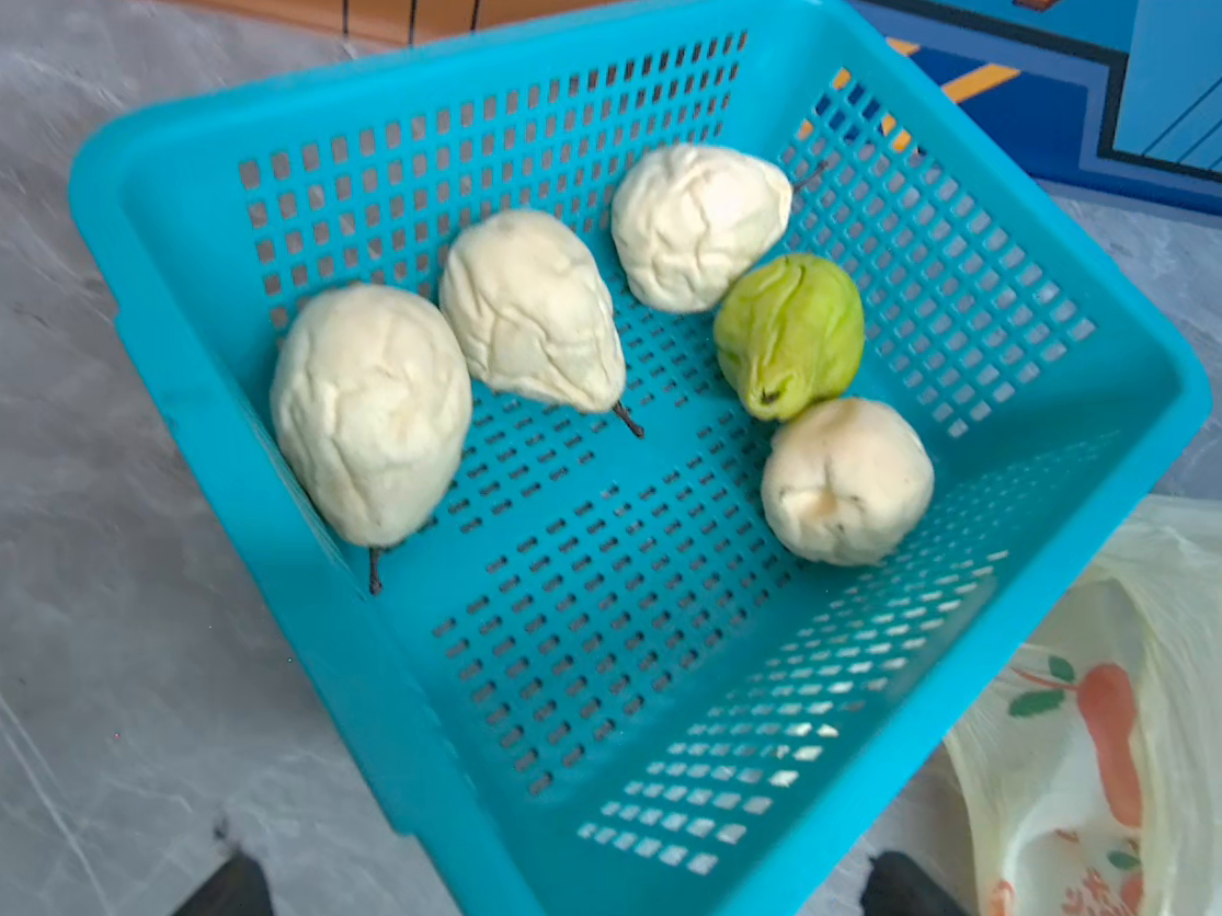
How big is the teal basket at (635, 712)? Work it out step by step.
True size ≈ 26.6 cm
Edges: (267, 81), (934, 747)
Size in the image = √((934 - 267)² + (747 - 81)²) = 943 px
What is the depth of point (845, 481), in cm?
28.7
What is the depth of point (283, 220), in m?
0.26
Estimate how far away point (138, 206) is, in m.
0.21
